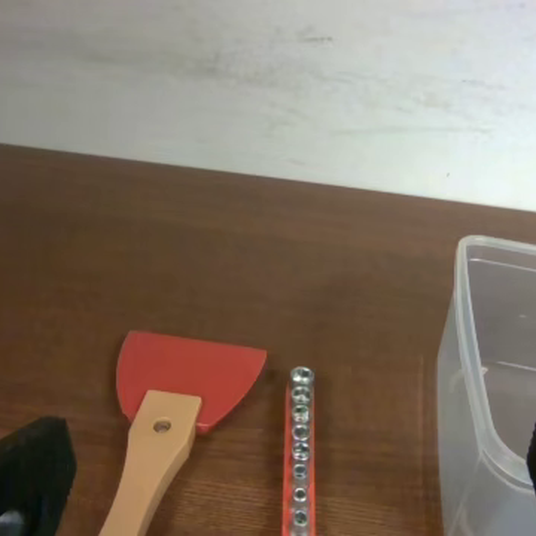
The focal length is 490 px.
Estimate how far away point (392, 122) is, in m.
0.58
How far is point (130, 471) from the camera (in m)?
0.25
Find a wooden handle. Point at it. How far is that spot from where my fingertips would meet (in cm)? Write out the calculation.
Where the fingertips would meet: at (299, 440), depth ~ 9.5 cm
Wooden handle: at (163, 425), depth ~ 27.5 cm
Ahead = object depth - fingertip depth = 27.5 - 9.5 = 18.0 cm
Right of the fingertips ~ -8.0 cm
Down from the fingertips ~ 5.5 cm
Total distance = sqrt(ahead**2 + right**2 + down**2) = sqrt(18.0**2 + (-8.0)**2 + 5.5**2) = 20.5 cm
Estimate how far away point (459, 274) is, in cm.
28.5
